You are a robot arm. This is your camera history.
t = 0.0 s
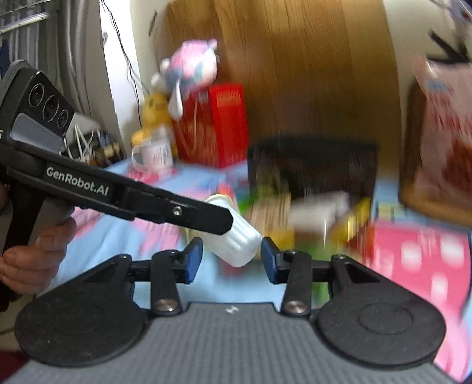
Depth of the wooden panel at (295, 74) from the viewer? Depth: 0.415 metres.
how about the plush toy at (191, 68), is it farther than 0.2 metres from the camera yes
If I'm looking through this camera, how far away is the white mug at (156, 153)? About 0.560 metres.
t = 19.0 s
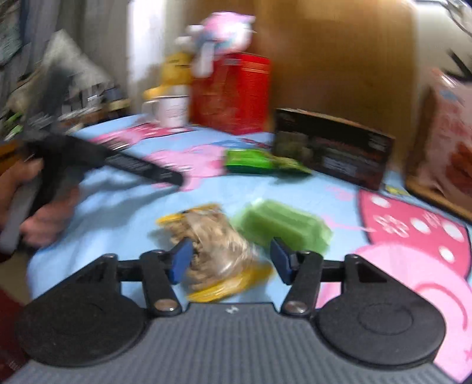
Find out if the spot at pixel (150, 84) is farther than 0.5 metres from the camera yes
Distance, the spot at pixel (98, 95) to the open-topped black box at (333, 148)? ~0.883 metres
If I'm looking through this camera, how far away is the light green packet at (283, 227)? 0.146 metres or so.
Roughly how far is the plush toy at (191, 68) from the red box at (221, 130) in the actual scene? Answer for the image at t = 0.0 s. Roughly 0.172 metres in a straight line.
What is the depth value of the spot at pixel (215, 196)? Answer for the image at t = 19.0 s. The depth is 0.256 metres.
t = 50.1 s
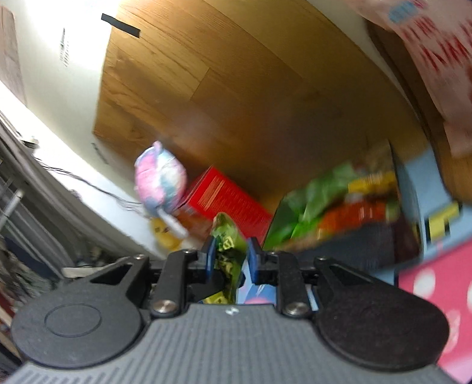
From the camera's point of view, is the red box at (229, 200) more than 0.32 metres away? yes
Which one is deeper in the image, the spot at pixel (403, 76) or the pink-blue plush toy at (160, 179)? The pink-blue plush toy at (160, 179) lies farther out.
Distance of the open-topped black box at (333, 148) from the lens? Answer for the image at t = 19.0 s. Somewhere near 0.303 metres.
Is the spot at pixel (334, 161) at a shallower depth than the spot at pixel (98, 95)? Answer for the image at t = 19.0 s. yes
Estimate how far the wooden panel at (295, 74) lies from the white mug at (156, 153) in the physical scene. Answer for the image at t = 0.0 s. Straight line: 0.397 metres.
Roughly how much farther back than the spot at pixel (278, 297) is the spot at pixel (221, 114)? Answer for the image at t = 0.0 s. The spot at pixel (221, 114) sits 0.289 metres further back.
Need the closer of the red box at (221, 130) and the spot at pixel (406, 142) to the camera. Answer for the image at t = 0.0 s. Going with the spot at pixel (406, 142).
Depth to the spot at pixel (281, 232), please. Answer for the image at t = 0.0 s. That's 0.194 metres.
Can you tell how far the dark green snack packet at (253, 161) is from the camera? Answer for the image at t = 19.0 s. Roughly 0.301 metres.
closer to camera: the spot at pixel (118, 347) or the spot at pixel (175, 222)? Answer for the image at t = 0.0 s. The spot at pixel (118, 347), it seems.
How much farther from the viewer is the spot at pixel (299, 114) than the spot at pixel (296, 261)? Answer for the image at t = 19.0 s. Estimated 0.227 metres.
